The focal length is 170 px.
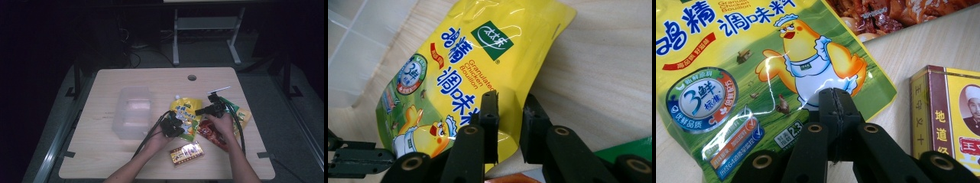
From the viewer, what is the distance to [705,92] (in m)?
0.103

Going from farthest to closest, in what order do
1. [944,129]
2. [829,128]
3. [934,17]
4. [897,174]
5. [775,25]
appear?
[934,17]
[775,25]
[944,129]
[829,128]
[897,174]

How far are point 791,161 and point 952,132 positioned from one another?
9.7cm

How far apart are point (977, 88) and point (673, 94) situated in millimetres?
192

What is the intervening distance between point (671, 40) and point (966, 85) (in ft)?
0.659

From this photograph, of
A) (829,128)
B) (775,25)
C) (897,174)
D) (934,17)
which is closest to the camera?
(897,174)

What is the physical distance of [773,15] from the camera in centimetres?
12.5

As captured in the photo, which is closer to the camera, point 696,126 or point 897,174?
point 897,174

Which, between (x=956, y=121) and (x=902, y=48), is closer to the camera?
(x=956, y=121)

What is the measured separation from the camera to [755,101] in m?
0.103

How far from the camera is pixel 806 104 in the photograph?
9.6 cm

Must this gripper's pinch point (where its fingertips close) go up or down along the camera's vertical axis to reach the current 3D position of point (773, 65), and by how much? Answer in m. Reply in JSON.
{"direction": "up", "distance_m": 0.023}

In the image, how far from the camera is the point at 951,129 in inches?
3.78

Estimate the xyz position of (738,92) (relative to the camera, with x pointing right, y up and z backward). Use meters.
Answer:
(-0.050, -0.001, -0.104)

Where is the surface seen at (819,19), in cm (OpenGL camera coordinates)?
(0.1, 5.6, -12.8)

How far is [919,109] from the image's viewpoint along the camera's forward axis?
111 millimetres

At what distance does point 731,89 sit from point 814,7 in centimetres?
8.9

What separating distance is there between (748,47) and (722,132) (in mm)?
58

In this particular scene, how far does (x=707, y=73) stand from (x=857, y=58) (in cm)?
10.3

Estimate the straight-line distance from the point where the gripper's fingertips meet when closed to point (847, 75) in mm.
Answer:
21

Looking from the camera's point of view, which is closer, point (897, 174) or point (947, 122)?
point (897, 174)

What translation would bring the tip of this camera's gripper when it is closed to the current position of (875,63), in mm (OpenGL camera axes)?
(32, 27, -9)

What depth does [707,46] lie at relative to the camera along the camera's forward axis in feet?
0.375

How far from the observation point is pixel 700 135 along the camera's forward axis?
97 millimetres

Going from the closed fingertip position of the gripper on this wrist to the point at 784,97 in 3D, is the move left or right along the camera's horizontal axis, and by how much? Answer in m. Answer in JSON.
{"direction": "left", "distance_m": 0.031}

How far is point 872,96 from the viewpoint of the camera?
0.115 meters

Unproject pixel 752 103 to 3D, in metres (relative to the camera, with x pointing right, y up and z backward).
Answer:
(-0.041, -0.008, -0.103)
